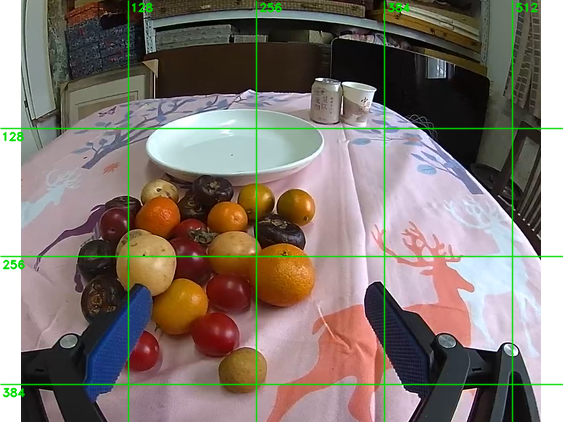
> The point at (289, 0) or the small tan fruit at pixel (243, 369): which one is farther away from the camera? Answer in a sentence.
That's the point at (289, 0).
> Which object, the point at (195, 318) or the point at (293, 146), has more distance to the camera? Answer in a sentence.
That's the point at (293, 146).
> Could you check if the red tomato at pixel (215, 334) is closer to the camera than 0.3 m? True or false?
true
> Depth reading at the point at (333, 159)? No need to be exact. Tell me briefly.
Approximately 0.39 m.
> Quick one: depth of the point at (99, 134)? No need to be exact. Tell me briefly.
About 0.46 m from the camera.
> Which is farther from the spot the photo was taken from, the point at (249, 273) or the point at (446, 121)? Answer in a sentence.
The farther one is the point at (446, 121).
